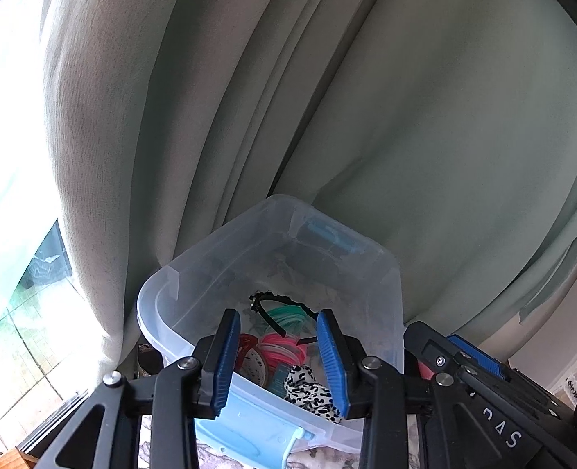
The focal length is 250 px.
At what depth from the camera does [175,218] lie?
0.24 metres

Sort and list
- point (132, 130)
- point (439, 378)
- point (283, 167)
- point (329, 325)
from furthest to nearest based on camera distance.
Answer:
point (283, 167) → point (132, 130) → point (329, 325) → point (439, 378)

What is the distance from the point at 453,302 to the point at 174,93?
476 mm

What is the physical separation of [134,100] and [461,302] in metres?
0.49

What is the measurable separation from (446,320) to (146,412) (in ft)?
1.51

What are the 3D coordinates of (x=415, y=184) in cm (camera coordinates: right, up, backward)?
(17.0, 6.9, -30.3)

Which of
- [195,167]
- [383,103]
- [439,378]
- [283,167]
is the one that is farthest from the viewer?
[283,167]

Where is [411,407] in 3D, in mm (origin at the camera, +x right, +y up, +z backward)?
(41, -55, -60)

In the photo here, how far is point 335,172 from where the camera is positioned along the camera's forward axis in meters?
0.34

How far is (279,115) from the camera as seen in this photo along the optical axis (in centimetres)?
27.5

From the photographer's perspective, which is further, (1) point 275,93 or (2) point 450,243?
(2) point 450,243

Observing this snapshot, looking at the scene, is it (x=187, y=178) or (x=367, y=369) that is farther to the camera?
(x=187, y=178)

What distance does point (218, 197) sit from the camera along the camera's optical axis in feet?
0.93

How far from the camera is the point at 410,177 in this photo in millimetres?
303

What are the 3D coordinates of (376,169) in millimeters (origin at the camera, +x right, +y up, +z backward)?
(119, 89, -318)

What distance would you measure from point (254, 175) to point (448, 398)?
30.7 centimetres

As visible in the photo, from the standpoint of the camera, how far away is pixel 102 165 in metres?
0.13

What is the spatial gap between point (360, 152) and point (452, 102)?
0.15 meters

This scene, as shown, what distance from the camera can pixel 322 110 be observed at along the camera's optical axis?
297mm

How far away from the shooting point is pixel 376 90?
0.881 feet

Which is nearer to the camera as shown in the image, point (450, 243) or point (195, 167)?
point (195, 167)

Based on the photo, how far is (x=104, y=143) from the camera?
0.12 metres

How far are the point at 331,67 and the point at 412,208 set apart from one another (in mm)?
217
